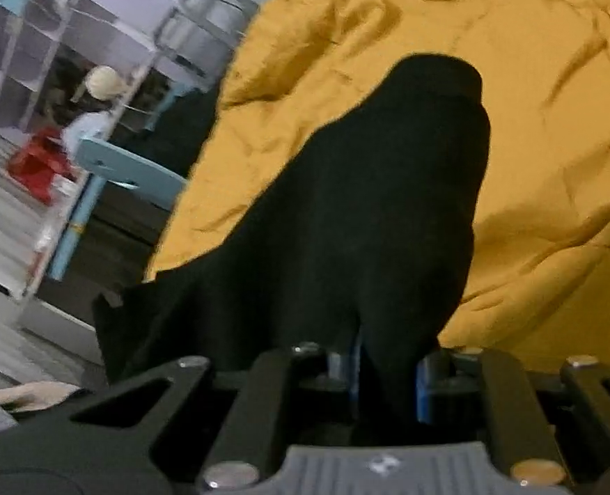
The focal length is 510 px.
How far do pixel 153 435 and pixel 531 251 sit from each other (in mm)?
316

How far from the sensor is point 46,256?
2112 millimetres

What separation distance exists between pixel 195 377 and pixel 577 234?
0.29 meters

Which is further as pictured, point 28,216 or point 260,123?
point 28,216

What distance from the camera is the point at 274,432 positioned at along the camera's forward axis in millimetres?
70

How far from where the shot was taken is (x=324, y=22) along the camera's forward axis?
31.84 inches

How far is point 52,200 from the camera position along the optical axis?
251.9 centimetres

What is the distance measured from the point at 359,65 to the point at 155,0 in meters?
1.76

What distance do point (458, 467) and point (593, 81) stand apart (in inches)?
14.66

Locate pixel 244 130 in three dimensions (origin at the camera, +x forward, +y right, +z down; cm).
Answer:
(96.4, -11.6, -21.7)

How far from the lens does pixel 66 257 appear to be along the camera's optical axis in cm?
217.5

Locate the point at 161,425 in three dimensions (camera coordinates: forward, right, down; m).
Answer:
(0.071, -0.021, 0.026)

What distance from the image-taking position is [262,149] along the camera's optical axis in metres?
0.84

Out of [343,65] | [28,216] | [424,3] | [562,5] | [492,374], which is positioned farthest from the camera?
[28,216]

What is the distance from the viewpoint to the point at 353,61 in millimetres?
744

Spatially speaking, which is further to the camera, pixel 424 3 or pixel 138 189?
pixel 138 189

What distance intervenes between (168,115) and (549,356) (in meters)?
1.48

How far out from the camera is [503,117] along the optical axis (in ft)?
1.34

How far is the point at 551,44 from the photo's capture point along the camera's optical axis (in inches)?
15.37

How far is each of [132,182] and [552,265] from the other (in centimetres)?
140.8

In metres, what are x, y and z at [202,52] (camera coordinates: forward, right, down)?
(2.006, -0.437, -0.779)

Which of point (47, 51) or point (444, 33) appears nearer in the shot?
point (444, 33)

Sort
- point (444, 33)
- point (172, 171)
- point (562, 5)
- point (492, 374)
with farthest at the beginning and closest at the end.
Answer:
1. point (172, 171)
2. point (444, 33)
3. point (562, 5)
4. point (492, 374)
